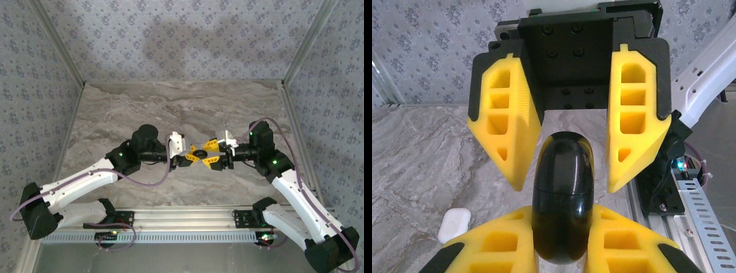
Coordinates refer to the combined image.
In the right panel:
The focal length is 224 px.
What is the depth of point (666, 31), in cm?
57.0
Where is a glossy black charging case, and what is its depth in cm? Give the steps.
Position in the image: (563, 194)
Endpoints: (533, 196), (593, 198)
Span in pixels = sqrt((593 - 533)**2 + (198 - 196)**2) = 60 px
True span ~ 1.9 cm
Distance = focal length * true span / span in pixels = 224 * 1.9 / 60 = 7.1 cm
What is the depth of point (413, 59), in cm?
66.9
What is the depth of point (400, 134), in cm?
58.2
